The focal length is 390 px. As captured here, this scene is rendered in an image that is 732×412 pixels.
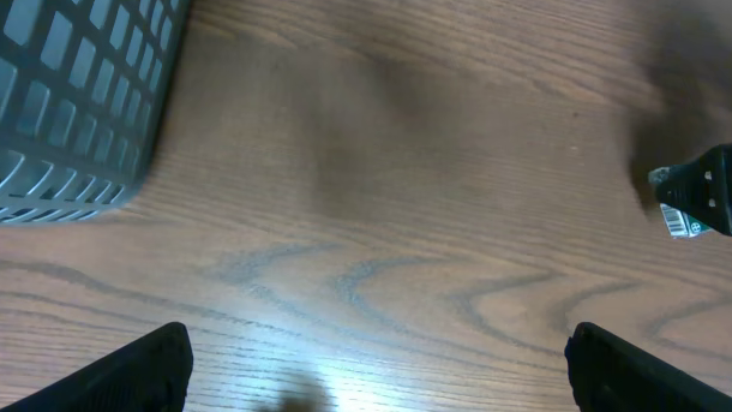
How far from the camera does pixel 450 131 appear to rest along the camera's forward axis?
38.0 centimetres

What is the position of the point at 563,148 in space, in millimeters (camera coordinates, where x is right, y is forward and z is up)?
(199, 387, 58)

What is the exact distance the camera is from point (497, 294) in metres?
0.361

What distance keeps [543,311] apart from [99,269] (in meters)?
0.400

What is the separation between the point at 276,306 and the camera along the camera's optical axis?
345mm

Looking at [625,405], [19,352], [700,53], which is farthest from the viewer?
[700,53]

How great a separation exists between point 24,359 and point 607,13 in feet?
2.112

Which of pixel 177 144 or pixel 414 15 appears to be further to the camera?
pixel 414 15

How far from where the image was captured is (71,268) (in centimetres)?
33.6

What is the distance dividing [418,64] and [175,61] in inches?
9.07

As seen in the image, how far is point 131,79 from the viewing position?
0.275m

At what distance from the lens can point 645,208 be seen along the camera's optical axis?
385 mm

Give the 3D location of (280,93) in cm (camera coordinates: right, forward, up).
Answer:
(-8.1, 37.1, 10.7)

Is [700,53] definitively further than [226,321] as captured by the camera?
Yes

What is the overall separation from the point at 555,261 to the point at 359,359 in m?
0.207

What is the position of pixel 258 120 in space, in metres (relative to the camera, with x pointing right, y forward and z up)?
(-0.100, 0.366, 0.079)

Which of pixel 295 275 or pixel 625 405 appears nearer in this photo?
pixel 625 405

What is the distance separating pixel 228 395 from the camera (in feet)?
1.088

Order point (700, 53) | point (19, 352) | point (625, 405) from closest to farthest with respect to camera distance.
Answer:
point (625, 405)
point (19, 352)
point (700, 53)

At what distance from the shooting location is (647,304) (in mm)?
372

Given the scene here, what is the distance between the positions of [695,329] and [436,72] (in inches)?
14.23

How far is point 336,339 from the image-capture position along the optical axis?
0.345 metres

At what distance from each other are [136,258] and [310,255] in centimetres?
15.0
